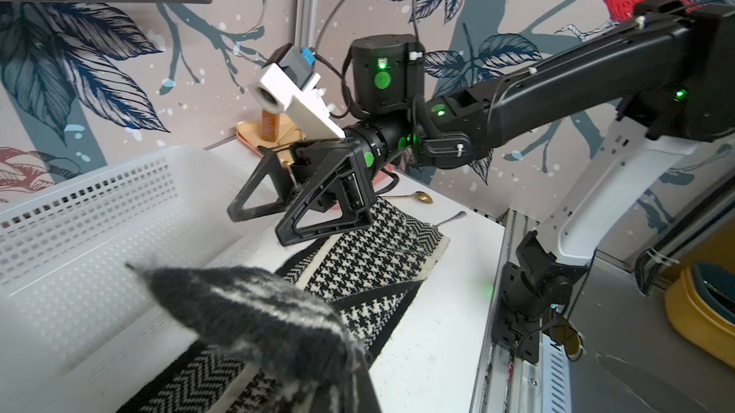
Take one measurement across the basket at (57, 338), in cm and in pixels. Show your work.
Real span: about 28.3 cm
Opposite edges: (47, 189), (128, 398)
Apparent span = sqrt((128 - 47)^2 + (398 - 189)^2) = 224 px
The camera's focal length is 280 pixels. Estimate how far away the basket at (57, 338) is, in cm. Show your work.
Distance = focal length * real span / apparent span = 280 * 28.3 / 224 = 35.4 cm
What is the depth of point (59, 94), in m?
0.481
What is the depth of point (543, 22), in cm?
58.5
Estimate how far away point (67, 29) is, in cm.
45.7
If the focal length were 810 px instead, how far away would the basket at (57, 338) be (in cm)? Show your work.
Distance = focal length * real span / apparent span = 810 * 28.3 / 224 = 102.3 cm
